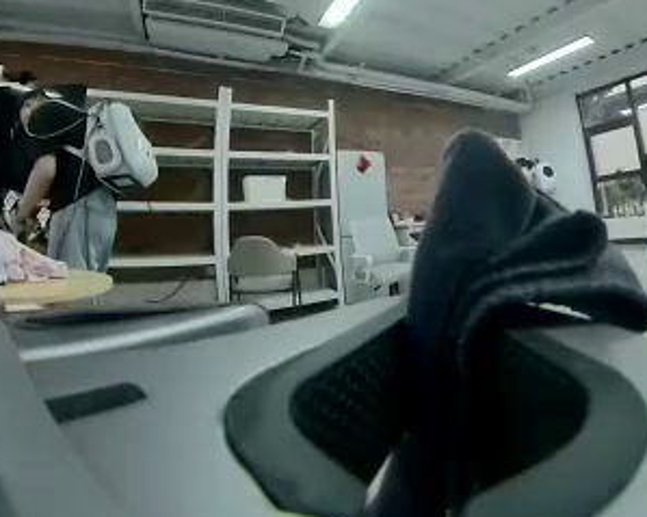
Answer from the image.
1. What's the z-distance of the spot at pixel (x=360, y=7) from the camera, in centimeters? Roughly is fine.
240 cm.
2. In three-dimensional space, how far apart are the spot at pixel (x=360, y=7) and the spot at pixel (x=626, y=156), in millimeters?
4258 mm.
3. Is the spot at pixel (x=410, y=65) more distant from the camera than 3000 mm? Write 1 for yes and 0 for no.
1
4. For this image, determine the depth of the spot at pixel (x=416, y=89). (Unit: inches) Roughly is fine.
144 in.
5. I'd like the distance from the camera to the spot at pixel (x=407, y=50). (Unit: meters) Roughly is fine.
3.36 m.
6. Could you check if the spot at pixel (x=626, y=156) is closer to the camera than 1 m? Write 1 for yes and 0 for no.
0
